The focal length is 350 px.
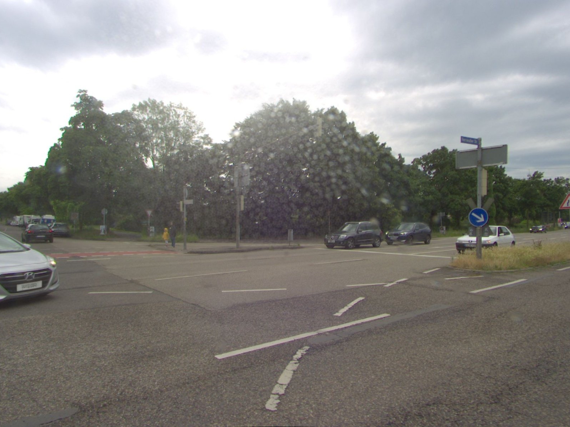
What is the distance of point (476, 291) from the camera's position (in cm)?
769

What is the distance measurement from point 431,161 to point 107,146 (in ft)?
147

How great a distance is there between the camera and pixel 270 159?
1508 inches

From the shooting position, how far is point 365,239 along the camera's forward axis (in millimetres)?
22415

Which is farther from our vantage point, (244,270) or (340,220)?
(340,220)

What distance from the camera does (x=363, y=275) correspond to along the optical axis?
10060 millimetres

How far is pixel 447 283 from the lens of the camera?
8.97 metres

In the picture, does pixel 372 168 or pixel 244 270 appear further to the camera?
pixel 372 168

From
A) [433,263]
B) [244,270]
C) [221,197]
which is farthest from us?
[221,197]

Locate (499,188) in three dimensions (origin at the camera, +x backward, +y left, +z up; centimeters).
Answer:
(-6625, -3976, 442)

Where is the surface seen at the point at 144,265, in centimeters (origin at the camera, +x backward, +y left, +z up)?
(-1238, 505, -181)

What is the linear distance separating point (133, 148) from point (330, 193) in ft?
69.3

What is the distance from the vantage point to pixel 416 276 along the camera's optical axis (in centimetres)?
1004

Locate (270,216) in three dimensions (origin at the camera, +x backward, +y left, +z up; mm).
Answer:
(-37866, 1547, -347)

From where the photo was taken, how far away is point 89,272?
10.6 m

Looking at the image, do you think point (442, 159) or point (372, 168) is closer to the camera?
point (372, 168)

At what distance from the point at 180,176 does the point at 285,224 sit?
12.3 m

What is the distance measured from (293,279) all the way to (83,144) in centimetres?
3647

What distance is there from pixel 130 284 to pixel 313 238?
27388 millimetres

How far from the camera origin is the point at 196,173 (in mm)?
35498

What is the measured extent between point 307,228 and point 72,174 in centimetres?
2589

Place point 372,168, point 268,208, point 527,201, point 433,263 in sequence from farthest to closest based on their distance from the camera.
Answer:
point 527,201 → point 372,168 → point 268,208 → point 433,263

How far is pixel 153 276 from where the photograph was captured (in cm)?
992
